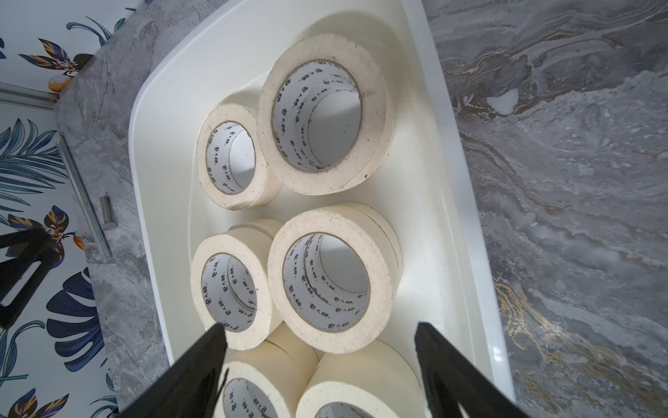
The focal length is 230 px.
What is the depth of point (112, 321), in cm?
48.0
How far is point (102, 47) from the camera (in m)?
0.435
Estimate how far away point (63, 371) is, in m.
0.532
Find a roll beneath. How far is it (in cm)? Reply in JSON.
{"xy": [335, 267], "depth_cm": 27.2}
